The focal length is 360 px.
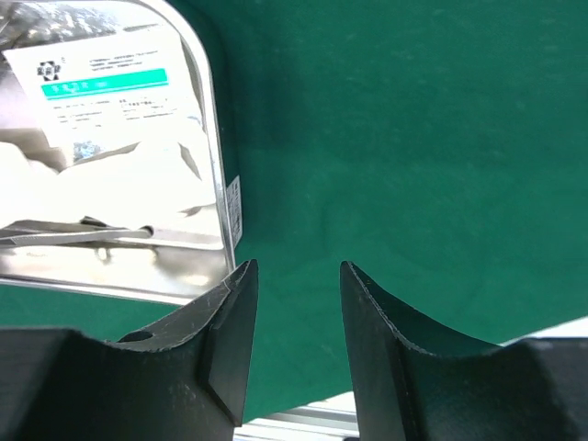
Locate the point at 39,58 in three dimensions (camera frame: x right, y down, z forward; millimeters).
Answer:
(-128, -82, 175)

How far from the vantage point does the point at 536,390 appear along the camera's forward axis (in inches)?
1.25

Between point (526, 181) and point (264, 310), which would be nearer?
point (526, 181)

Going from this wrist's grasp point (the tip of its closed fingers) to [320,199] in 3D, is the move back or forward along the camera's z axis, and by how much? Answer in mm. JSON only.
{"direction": "forward", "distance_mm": 60}

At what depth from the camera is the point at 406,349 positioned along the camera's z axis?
0.198ft

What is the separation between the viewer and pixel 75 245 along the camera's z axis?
24.6 cm

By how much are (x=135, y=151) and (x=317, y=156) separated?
0.099 meters

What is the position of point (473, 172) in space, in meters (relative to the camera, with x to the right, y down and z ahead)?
(0.089, -0.028, 0.186)

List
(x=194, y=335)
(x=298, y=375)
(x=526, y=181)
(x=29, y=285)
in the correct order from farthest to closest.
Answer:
(x=298, y=375)
(x=29, y=285)
(x=526, y=181)
(x=194, y=335)

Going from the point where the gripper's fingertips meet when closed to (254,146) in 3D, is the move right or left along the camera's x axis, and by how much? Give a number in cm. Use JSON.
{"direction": "left", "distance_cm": 2.4}

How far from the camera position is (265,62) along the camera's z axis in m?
0.169

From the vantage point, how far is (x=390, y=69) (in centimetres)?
16.3

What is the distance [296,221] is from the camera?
0.220 meters

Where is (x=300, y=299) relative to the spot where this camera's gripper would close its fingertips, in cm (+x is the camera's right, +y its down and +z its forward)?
(0.1, 3.4, 11.0)

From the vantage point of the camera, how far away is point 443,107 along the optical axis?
16.9 centimetres

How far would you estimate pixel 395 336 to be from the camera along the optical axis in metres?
0.073

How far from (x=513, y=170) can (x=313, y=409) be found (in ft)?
0.933

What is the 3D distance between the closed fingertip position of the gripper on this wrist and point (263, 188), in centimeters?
7.5

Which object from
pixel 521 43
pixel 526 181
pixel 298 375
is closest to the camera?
pixel 521 43

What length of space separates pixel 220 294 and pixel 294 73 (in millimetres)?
114

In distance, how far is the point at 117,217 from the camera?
226mm

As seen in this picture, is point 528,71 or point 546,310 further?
point 546,310

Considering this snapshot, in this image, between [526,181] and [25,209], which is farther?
[25,209]

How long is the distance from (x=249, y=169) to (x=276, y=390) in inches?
8.99

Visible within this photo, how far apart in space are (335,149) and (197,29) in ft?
0.277

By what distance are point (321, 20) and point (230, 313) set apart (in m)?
0.131

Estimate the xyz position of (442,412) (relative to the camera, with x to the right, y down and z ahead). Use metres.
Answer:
(0.020, 0.027, 0.052)
